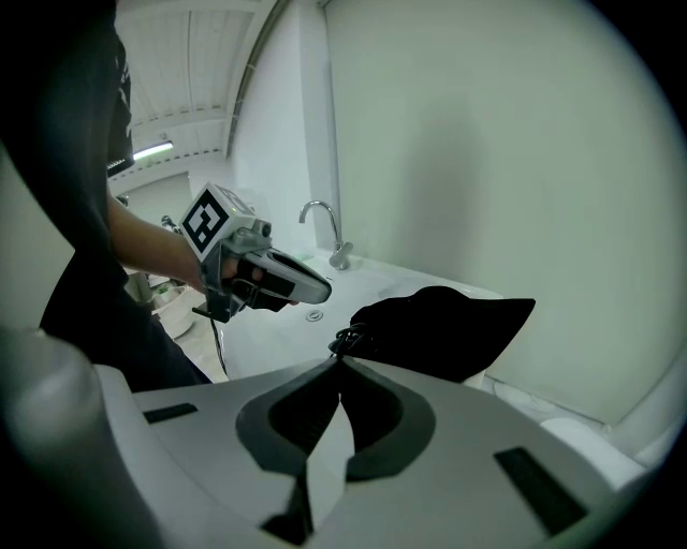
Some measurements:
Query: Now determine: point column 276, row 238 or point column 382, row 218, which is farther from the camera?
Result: Point column 276, row 238 is the more distant one.
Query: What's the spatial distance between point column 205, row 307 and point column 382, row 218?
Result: 636 mm or so.
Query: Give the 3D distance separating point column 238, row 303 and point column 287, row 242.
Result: ~1038 mm
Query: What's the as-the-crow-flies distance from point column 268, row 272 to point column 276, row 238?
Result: Just about 1319 mm.
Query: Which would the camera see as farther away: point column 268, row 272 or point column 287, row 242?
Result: Point column 287, row 242, it's more distant.
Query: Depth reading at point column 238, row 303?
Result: I'd estimate 181 mm.
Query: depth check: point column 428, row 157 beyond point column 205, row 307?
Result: yes
